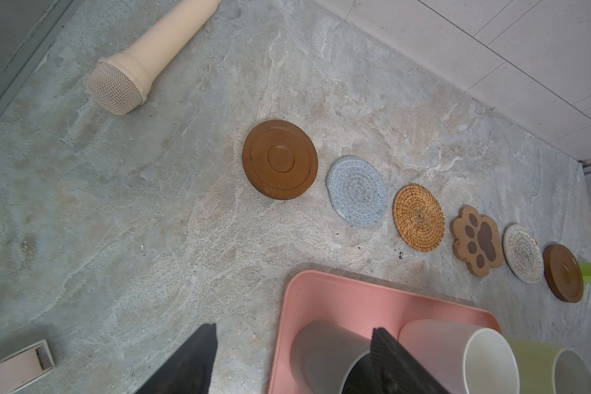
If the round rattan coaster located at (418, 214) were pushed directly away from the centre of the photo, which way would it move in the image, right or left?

Right

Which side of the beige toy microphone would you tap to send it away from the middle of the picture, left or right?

Right

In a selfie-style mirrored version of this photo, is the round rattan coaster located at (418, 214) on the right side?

No

